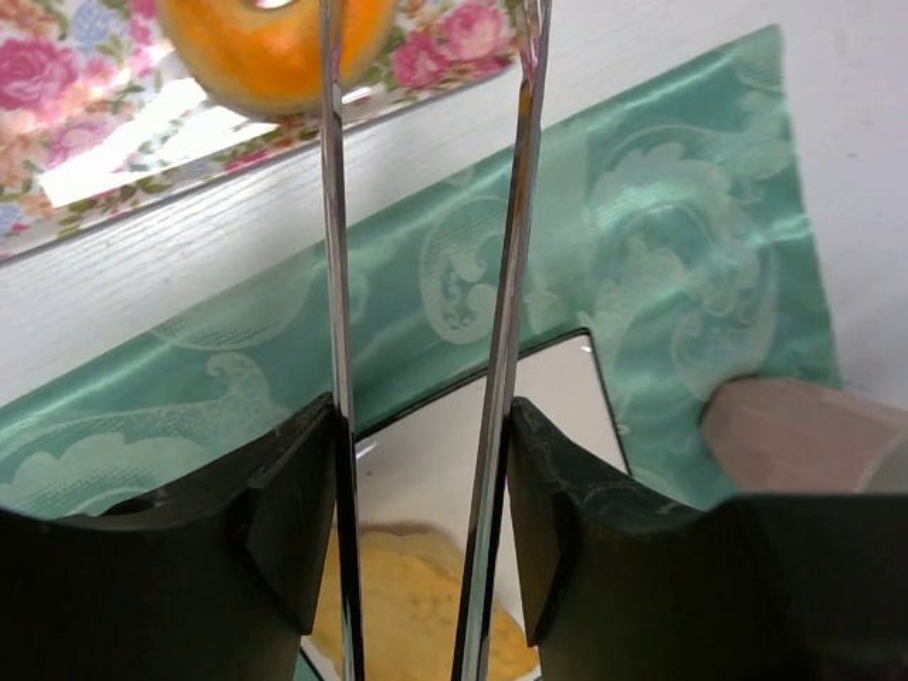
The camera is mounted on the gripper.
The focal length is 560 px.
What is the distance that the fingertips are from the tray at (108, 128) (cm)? 18.5
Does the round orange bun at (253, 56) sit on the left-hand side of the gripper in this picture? yes
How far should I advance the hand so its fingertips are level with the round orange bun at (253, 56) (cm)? 12.7
